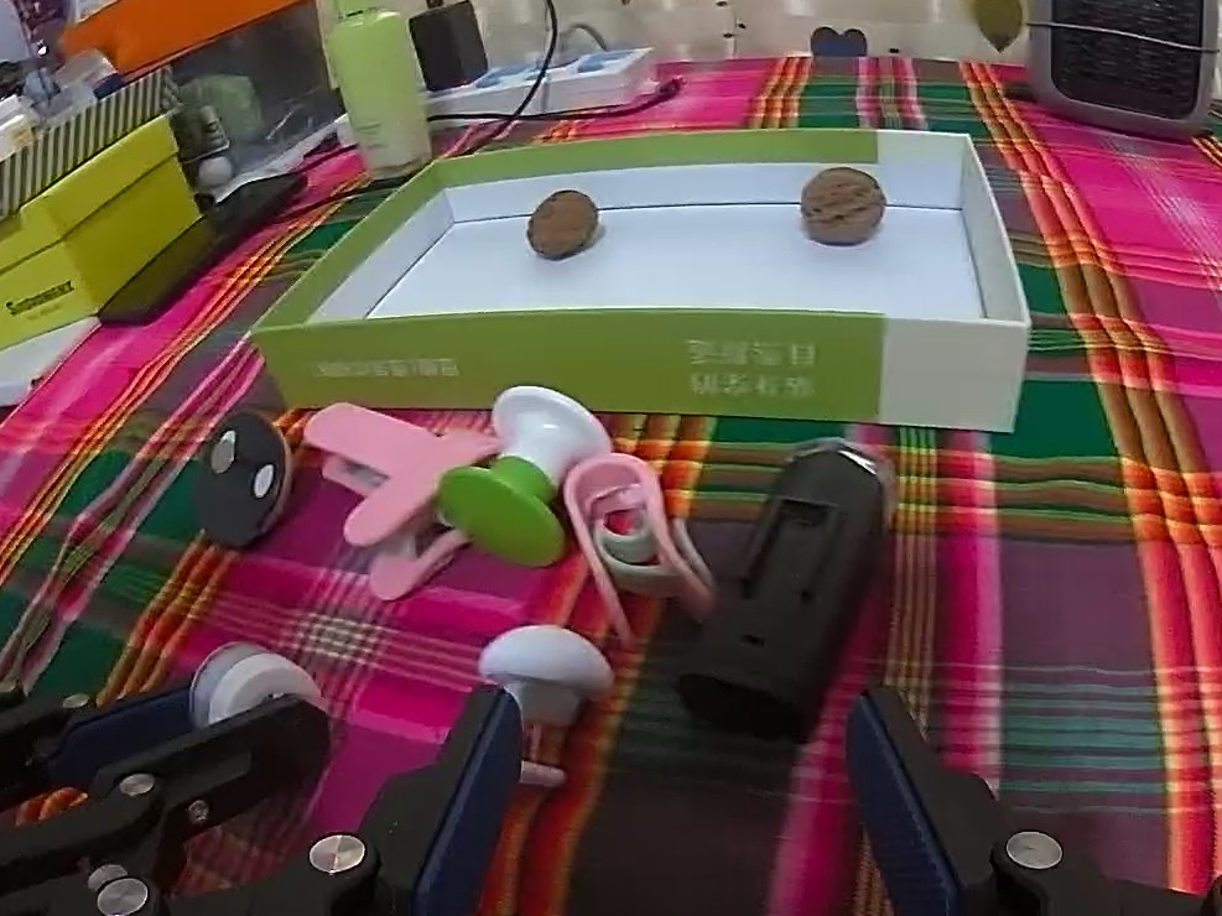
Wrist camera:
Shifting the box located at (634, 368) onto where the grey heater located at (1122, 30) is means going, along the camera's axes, 26.5 cm to the right, 23.5 cm up and 10.9 cm forward.
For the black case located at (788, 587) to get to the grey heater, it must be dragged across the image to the right.
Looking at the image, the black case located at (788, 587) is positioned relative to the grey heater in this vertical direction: down.
